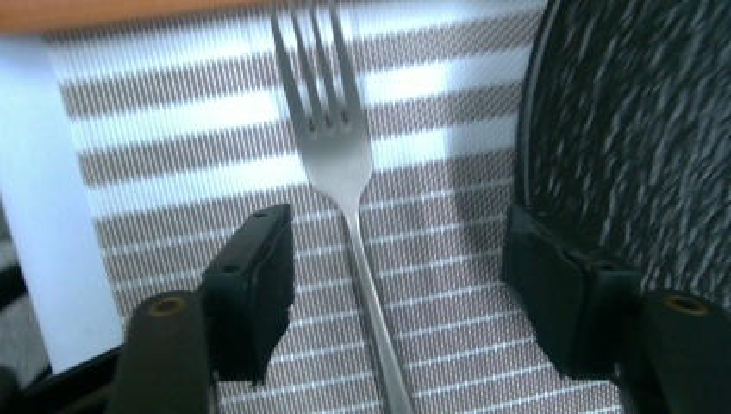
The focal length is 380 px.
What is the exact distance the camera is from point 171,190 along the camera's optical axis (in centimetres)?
13.0

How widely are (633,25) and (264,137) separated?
12.2 centimetres

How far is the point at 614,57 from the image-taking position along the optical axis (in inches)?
4.55

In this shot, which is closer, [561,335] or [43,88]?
[561,335]

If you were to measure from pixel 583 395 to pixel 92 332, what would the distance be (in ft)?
0.644

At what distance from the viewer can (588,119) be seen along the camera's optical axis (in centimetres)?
11.8

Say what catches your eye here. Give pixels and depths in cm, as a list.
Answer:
- silver fork (337, 163): 13.2 cm
- striped placemat (173, 173): 12.9 cm

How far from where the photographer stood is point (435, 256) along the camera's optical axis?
5.58 inches

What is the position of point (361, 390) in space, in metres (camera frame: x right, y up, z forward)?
(-0.001, -0.073, 0.148)

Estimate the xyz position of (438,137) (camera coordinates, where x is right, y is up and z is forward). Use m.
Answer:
(0.027, 0.025, 0.135)

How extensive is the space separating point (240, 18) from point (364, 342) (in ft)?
0.406

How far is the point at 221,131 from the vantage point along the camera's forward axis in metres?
0.128

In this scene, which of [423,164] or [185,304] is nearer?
[185,304]

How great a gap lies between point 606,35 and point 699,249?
0.289ft

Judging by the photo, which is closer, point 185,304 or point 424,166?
point 185,304

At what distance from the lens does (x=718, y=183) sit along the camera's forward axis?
13.4 cm

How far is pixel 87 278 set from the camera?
0.435 ft

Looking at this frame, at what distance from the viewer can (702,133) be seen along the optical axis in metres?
0.129
